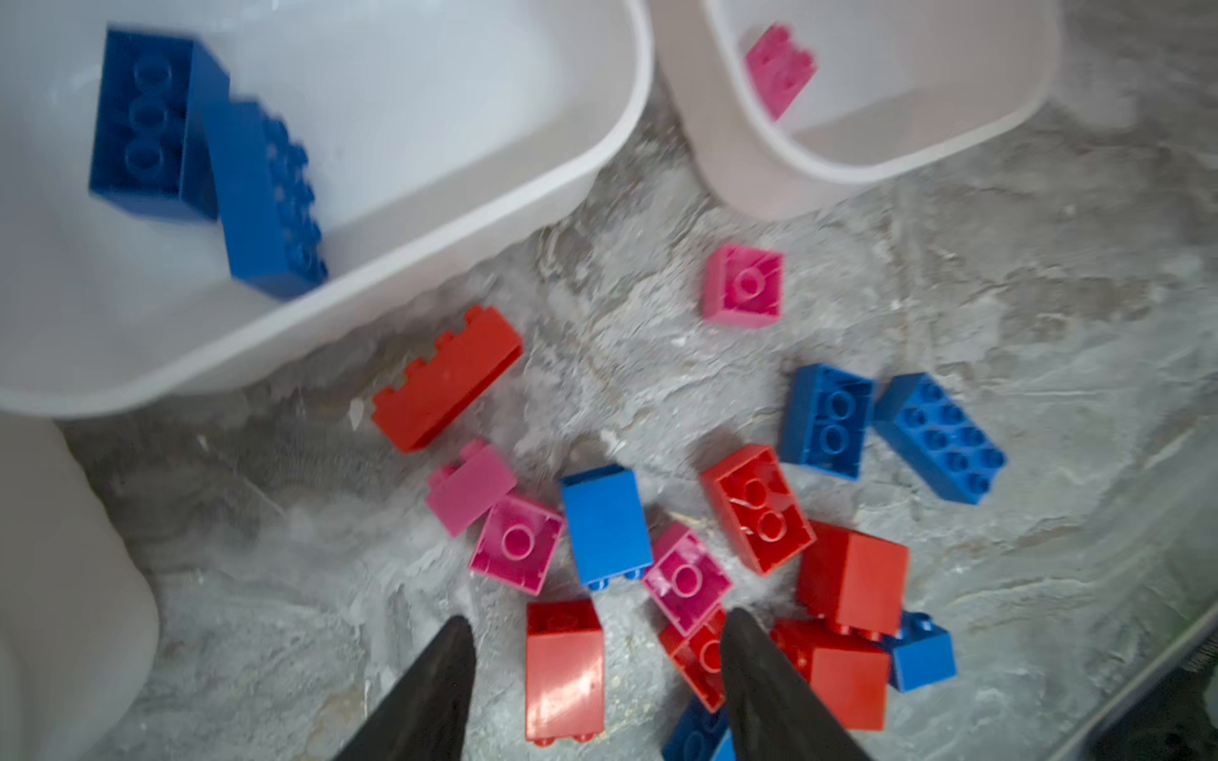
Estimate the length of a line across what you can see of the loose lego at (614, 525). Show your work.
True size: about 3.2 cm
Edges: (570, 536), (644, 519)
Size in pixels = sqrt((644 - 570)^2 + (536 - 519)^2) = 76 px
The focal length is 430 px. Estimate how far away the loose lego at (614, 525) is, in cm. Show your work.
Depth = focal length * true size / size in pixels = 430 * 3.2 / 76 = 18.1 cm
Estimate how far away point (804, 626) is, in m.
0.21
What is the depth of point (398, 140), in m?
0.20
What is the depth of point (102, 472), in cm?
17.7
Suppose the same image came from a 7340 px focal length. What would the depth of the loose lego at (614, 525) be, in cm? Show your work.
Depth = focal length * true size / size in pixels = 7340 * 3.2 / 76 = 309.1 cm
